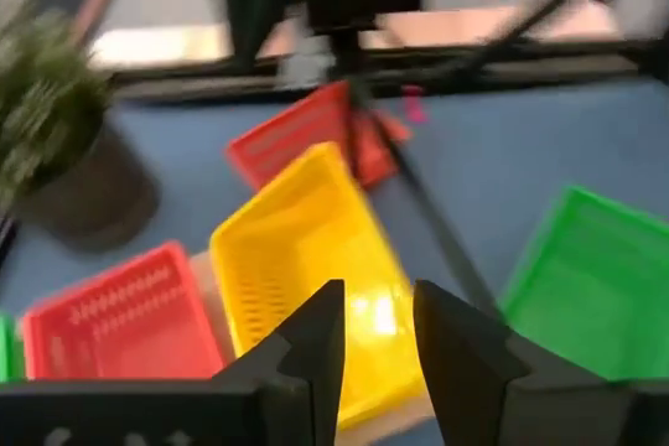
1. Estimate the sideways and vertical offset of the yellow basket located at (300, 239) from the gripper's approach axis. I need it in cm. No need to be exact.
5 to the left, 6 down
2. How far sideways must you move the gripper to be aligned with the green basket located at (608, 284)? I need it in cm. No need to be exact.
22 to the right
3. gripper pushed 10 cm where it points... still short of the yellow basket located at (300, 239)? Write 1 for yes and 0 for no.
1
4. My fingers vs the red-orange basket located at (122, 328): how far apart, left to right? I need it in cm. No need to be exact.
19 to the left
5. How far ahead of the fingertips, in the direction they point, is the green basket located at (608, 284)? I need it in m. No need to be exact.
0.22
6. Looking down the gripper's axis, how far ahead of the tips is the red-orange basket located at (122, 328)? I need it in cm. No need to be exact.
17
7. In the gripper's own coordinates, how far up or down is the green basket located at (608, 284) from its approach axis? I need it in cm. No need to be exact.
11 down
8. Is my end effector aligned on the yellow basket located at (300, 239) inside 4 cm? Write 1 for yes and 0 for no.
0
